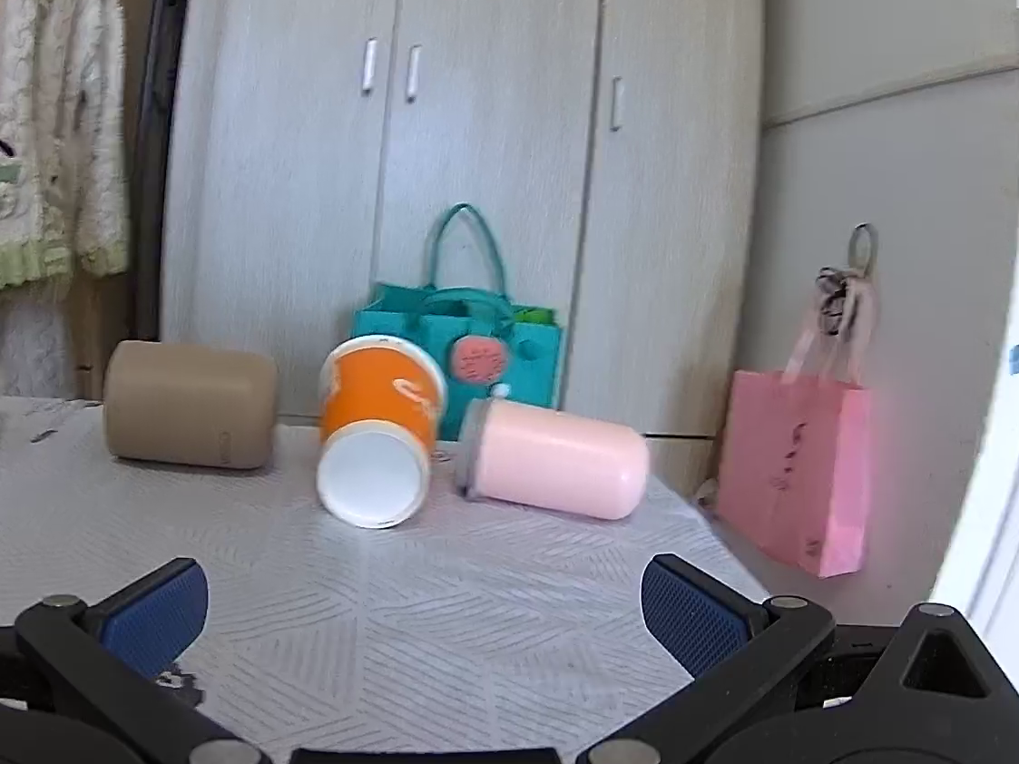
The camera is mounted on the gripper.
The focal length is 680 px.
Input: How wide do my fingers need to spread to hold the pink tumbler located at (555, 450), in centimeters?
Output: 6 cm
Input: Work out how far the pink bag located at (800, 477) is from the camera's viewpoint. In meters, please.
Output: 0.87 m
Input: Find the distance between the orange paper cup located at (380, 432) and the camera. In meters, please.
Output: 0.35 m
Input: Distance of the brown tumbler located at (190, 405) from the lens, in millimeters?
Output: 388 mm
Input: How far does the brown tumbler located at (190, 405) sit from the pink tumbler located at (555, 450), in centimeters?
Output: 22 cm
